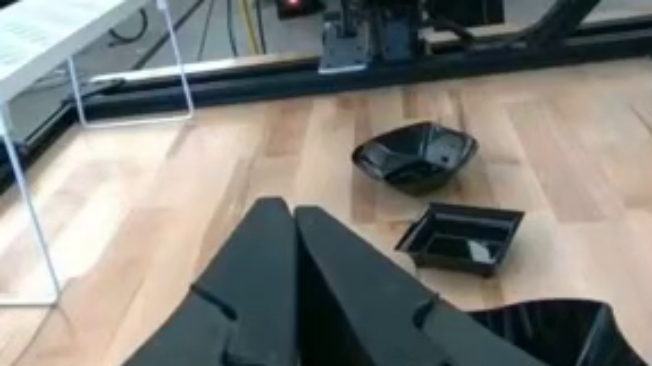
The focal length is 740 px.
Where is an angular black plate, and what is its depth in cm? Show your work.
Pixel: (457, 239)
Edges: (410, 229), (507, 245)
Apparent span = sqrt((507 - 410)**2 + (245 - 229)**2) = 98 px
True span ~ 5.4 cm
Distance from the camera = focal length * true span / apparent span = 740 * 5.4 / 98 = 40.8 cm
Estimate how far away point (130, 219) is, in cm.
54.4
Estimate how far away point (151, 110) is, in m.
0.765
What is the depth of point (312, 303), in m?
0.086
